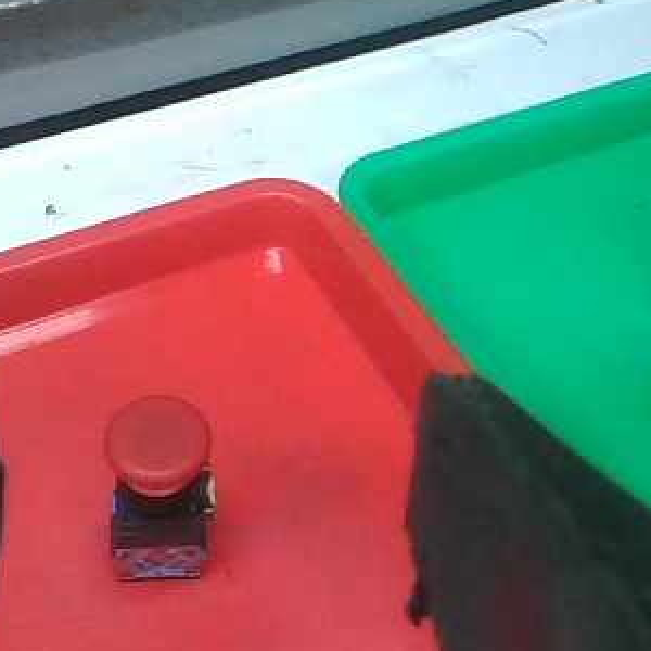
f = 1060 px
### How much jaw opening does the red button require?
1.4 inches

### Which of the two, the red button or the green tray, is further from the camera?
The green tray

